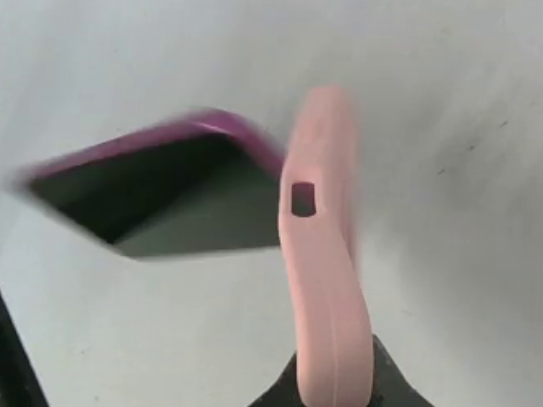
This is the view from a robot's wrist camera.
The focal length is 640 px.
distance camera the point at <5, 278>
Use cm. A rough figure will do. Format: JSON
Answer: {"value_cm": 54}
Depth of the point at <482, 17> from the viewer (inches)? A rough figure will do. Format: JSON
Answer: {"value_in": 11}
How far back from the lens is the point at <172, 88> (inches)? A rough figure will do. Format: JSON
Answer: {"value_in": 17}
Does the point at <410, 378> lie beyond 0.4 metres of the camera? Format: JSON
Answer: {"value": false}
